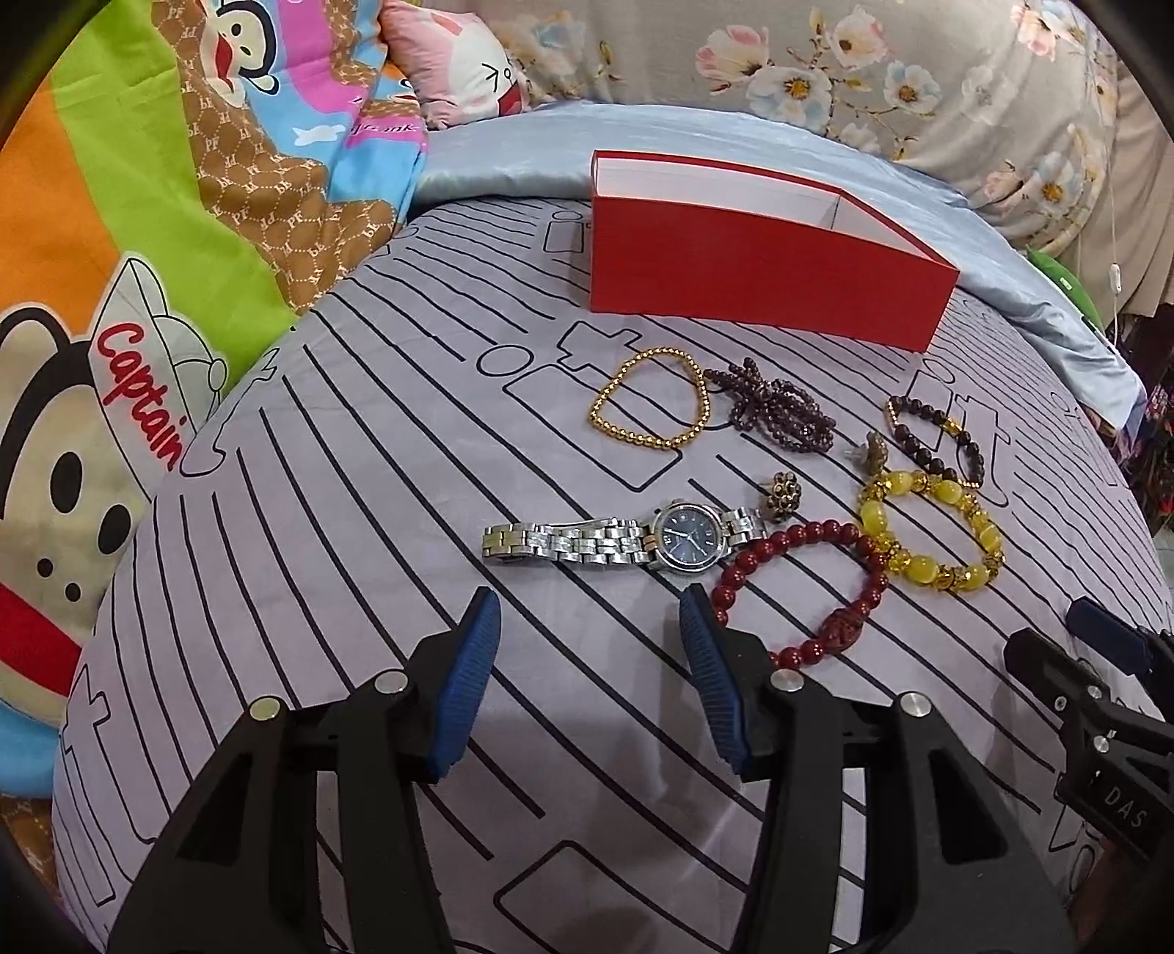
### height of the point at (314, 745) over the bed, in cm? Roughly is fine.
5 cm

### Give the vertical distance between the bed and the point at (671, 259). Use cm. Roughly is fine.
4 cm

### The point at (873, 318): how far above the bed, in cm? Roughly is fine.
2 cm

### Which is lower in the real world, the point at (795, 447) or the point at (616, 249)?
the point at (795, 447)

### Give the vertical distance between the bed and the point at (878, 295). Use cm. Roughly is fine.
4 cm

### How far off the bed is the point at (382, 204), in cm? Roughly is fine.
2 cm

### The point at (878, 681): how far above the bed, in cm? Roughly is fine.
0 cm

